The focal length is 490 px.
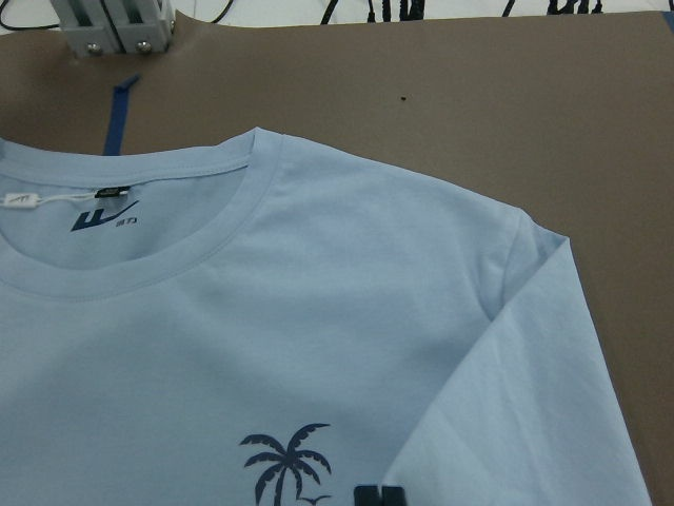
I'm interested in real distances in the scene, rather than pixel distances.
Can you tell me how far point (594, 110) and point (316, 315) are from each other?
23.4cm

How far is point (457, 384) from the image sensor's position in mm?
208

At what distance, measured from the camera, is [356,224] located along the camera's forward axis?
0.908 feet

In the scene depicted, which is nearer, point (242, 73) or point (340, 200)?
point (340, 200)

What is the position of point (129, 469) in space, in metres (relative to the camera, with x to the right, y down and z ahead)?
(-0.091, 0.095, 0.212)

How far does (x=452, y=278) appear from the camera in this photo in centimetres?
26.1

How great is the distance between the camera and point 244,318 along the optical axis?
24.8 centimetres

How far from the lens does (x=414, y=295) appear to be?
255 millimetres

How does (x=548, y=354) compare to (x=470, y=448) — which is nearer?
(x=470, y=448)

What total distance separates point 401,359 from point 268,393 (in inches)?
2.61

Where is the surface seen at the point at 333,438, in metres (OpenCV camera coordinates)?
(-0.002, 0.084, 0.220)

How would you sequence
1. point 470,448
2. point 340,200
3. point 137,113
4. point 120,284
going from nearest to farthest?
point 470,448 → point 120,284 → point 340,200 → point 137,113

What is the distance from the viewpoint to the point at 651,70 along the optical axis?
1.129 feet

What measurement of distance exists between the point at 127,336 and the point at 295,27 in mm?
248

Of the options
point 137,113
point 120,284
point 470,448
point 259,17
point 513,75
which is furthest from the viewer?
point 259,17

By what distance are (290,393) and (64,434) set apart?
10.2cm

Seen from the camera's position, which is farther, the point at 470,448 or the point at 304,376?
the point at 304,376

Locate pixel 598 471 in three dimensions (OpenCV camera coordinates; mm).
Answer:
(114, 96, 212)

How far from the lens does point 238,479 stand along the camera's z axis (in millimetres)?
211

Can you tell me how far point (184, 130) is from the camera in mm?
308

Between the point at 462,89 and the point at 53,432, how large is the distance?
0.31 meters

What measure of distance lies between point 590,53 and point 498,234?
0.589 feet

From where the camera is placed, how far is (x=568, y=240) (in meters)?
0.27
